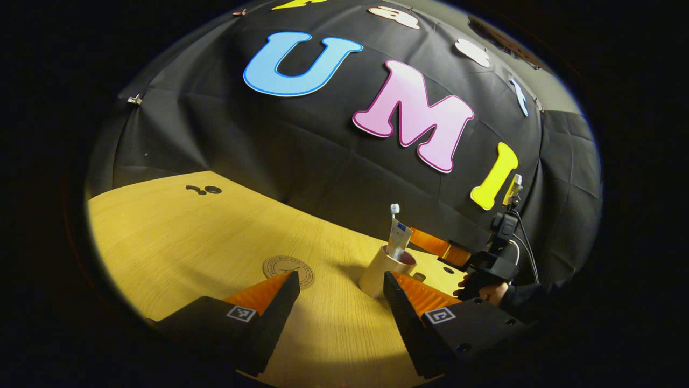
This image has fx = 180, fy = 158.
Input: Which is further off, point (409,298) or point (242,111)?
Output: point (242,111)
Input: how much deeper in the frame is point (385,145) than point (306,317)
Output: approximately 0.274 m
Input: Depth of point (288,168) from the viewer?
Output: approximately 0.476 m
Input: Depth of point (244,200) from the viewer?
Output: approximately 0.417 m
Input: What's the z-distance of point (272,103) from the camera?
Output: approximately 0.377 m
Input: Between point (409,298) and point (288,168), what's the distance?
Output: approximately 0.469 m
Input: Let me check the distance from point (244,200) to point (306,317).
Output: approximately 0.372 m
